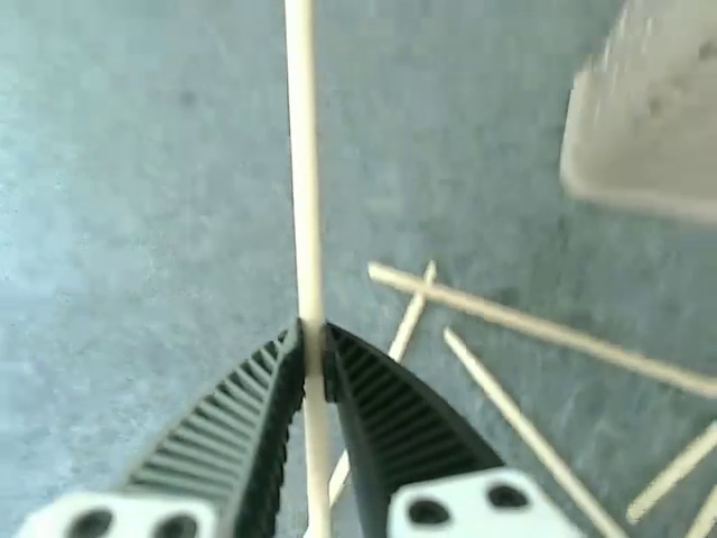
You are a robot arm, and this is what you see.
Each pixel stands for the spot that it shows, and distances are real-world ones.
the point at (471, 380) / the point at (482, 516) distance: 172mm
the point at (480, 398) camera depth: 235mm
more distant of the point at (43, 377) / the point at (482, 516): the point at (43, 377)
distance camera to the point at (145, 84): 265mm
